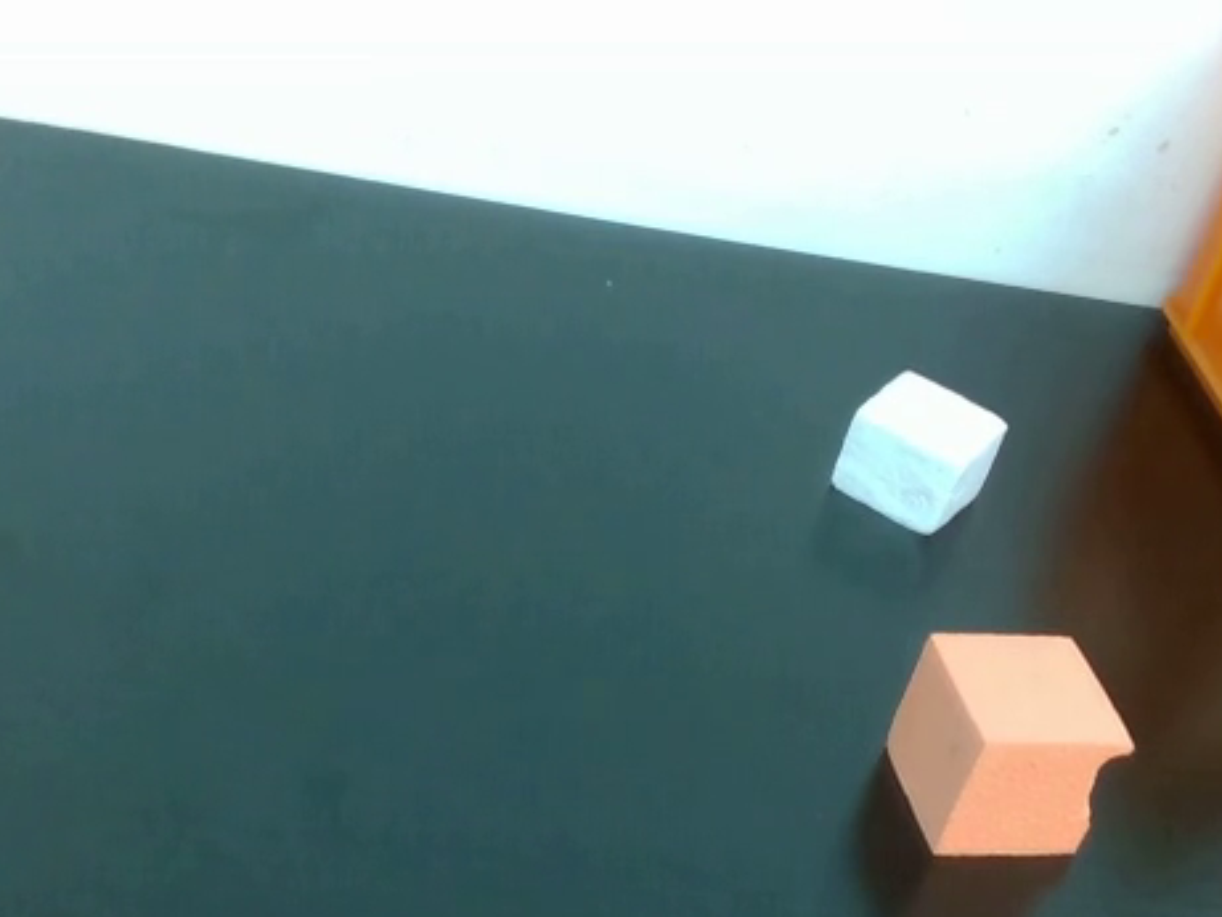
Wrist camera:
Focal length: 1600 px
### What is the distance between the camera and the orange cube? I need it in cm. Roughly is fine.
35 cm

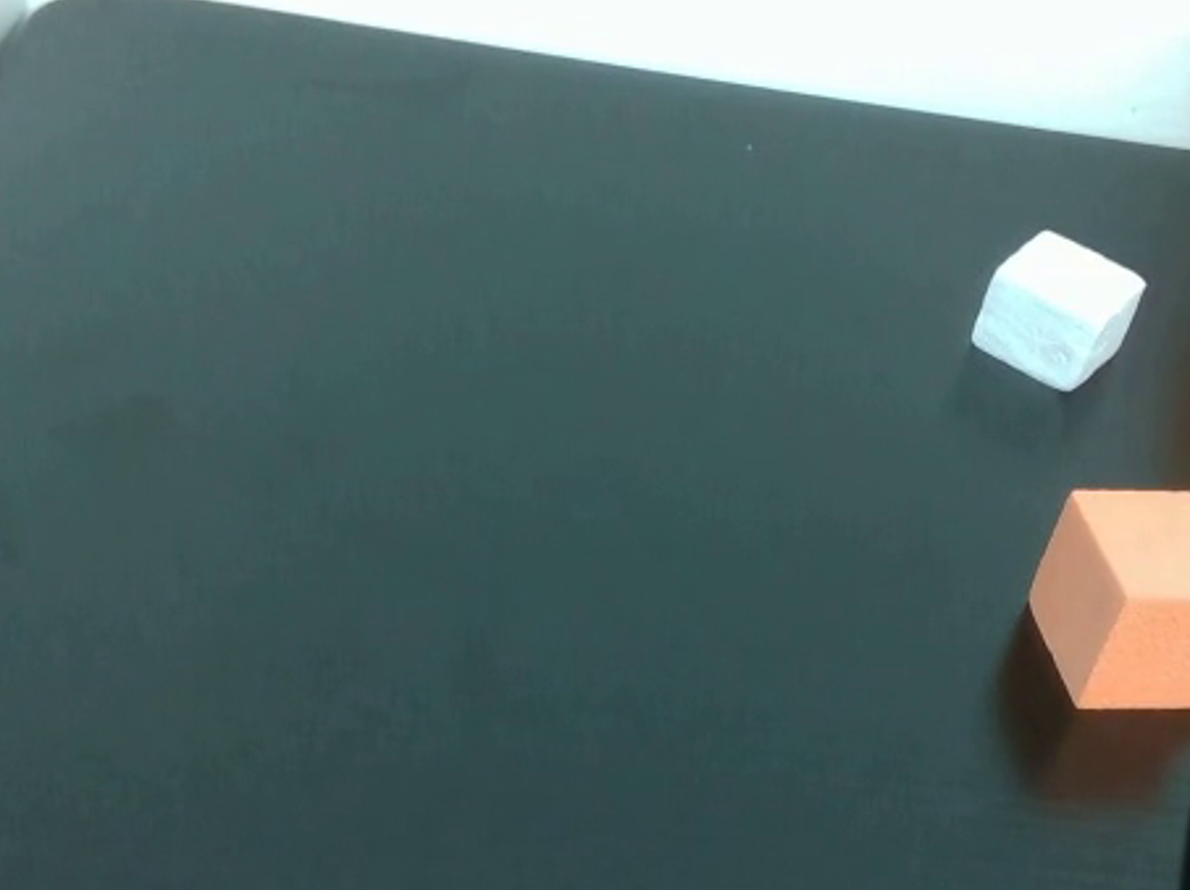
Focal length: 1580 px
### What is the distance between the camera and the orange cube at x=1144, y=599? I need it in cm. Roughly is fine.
35 cm

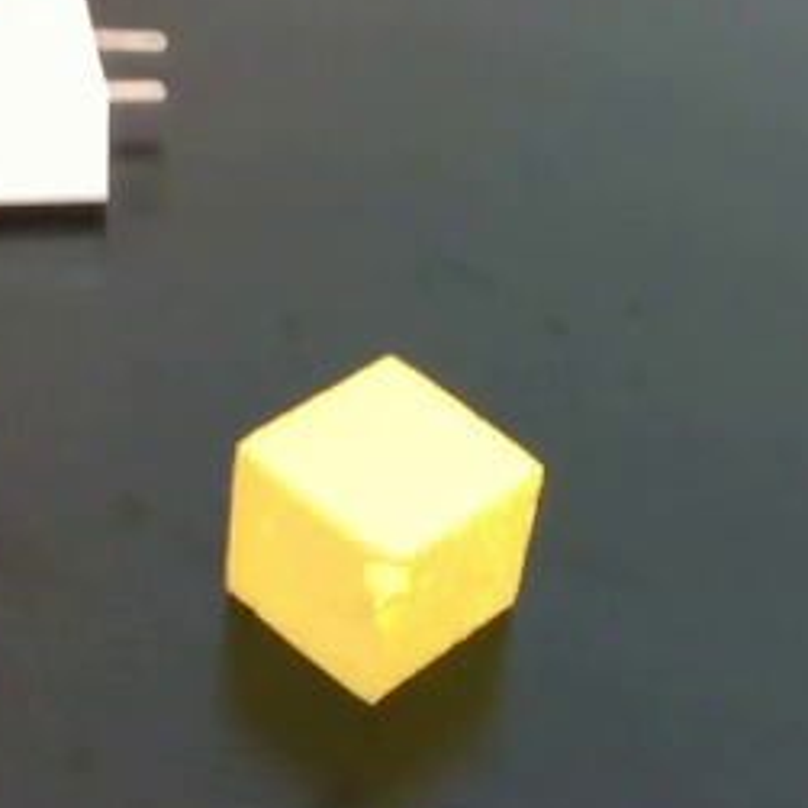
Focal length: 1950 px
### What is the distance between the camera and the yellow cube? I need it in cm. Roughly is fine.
31 cm

